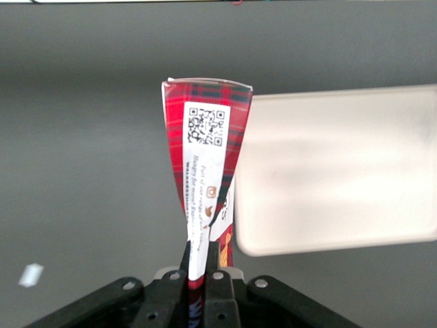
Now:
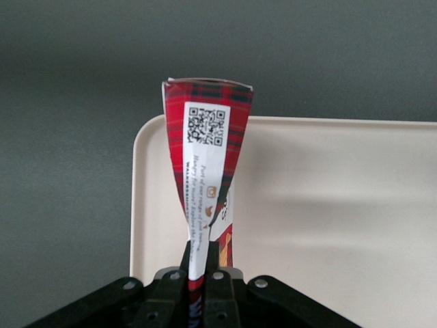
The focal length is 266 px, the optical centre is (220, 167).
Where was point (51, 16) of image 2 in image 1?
[170, 41]
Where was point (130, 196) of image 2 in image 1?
hidden
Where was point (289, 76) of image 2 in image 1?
[315, 66]
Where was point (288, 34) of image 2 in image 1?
[313, 40]
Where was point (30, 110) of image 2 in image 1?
hidden
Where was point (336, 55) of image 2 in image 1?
[342, 50]
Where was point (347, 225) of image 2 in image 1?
[351, 151]
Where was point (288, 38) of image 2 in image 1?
[313, 42]
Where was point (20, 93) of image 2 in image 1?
[158, 90]
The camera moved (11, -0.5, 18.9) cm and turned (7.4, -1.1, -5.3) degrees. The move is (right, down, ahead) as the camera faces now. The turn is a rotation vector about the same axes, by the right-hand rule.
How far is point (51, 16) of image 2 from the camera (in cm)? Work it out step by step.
In image 1: (170, 41)
Lens distortion: small
Corrected for the turn = (170, 41) rotated by (-7.4, 1.1, 5.3) degrees = (187, 78)
Parallax in x = 187 - 51 = 136 px
Pixels from centre = 187 - 220 = -33 px
Depth = (focal length · move right - pixels from centre · move ahead) / parallax = (266 · 11 - (-33) · 18.9) / 136 = (2926 - (-623.7)) / 136 = 3549.7 / 136 = 26.1 cm
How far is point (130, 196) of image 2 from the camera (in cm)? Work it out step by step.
In image 1: hidden, so can't triangulate
Estimated depth ≈ 25.4 cm
